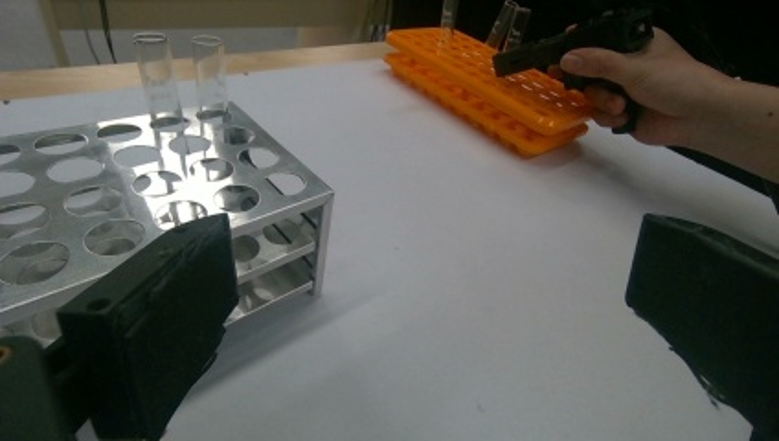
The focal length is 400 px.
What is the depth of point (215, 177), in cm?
17.8
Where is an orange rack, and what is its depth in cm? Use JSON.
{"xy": [520, 105], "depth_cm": 39.0}
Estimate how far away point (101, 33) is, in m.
1.265
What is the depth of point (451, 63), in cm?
44.3
